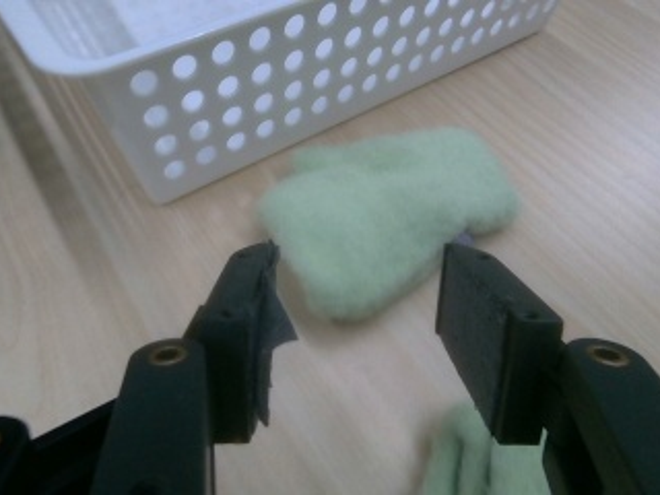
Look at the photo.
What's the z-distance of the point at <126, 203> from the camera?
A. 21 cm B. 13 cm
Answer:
A
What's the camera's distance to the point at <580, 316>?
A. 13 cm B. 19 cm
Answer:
B
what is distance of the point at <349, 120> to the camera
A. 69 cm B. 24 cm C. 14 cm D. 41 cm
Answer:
B
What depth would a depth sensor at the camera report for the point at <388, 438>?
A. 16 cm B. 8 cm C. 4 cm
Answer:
A
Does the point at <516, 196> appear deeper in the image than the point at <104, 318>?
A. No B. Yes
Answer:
B
